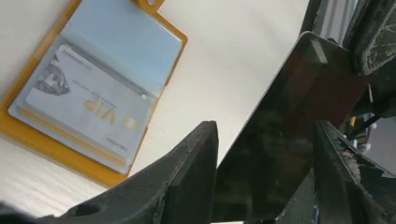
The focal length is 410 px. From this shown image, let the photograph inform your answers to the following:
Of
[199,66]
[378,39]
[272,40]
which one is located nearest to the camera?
[378,39]

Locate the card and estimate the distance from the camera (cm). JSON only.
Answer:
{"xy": [293, 110], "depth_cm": 15.0}

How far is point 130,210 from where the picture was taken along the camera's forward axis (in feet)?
0.242

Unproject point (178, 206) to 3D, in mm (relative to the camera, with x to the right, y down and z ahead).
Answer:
(-3, 18, 82)

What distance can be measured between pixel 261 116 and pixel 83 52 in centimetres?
22.2

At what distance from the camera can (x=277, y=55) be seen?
505 mm

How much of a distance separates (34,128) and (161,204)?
0.804 ft

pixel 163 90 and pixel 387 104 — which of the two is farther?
pixel 387 104

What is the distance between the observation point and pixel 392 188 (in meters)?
0.078

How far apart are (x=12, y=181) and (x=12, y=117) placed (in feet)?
0.136

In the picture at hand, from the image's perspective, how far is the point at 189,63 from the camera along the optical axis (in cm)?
40.7

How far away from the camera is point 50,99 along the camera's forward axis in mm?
308

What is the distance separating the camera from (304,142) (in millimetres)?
158

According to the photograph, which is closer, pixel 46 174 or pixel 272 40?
pixel 46 174

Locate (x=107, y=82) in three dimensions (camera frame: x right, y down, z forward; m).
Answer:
(-0.070, -0.025, 0.339)

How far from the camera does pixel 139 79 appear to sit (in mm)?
359

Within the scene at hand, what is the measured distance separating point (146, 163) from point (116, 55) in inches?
3.65

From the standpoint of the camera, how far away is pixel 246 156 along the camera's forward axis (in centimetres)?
15.2
